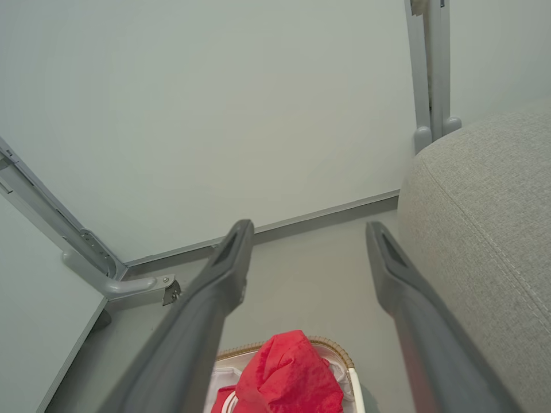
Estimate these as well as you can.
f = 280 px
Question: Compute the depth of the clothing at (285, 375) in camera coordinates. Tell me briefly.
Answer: Looks like 358 mm.

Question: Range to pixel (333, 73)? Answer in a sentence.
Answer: It's about 609 mm away.

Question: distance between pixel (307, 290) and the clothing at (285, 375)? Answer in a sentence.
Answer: That's roughly 353 mm.

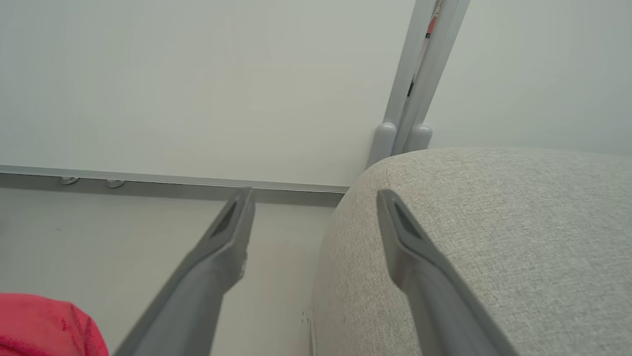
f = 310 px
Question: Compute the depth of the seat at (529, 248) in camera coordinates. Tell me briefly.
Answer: Looks like 201 mm.

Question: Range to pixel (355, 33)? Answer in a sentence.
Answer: It's about 487 mm away.

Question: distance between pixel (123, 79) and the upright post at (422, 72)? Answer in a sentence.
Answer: That's roughly 491 mm.

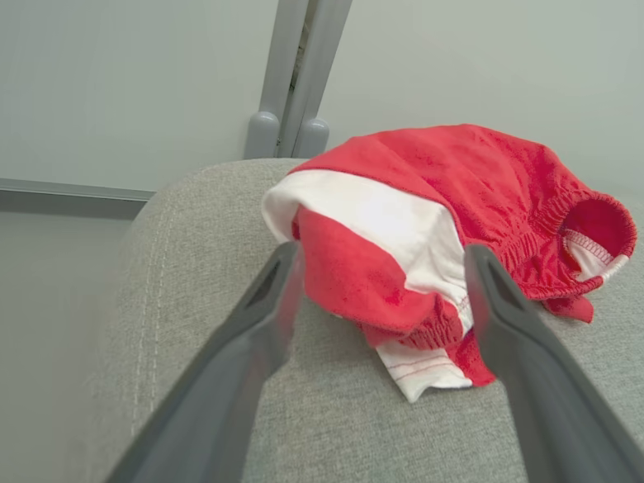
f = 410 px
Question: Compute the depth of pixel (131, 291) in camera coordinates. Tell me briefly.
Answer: Looks like 226 mm.

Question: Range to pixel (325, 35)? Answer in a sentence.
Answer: It's about 488 mm away.

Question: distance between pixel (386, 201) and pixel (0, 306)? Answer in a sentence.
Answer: That's roughly 537 mm.

